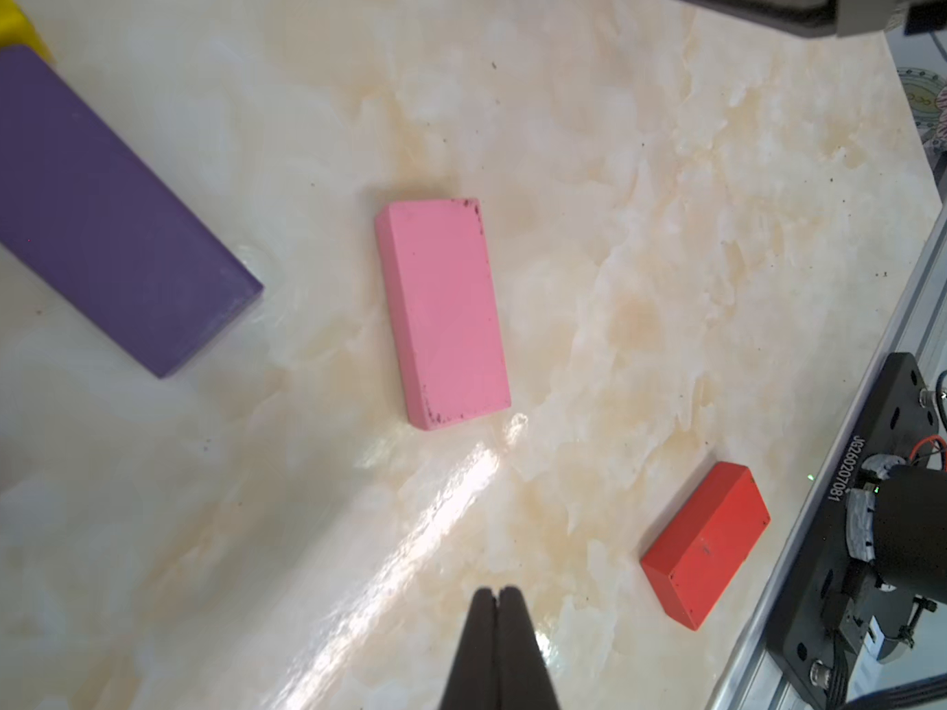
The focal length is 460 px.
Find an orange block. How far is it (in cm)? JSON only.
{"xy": [695, 558], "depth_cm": 18.1}
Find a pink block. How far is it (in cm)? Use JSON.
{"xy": [430, 234], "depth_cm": 13.0}
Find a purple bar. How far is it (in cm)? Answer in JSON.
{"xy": [0, 134], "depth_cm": 8.7}
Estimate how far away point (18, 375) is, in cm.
9.9
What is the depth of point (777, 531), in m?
0.233
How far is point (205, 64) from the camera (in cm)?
11.6
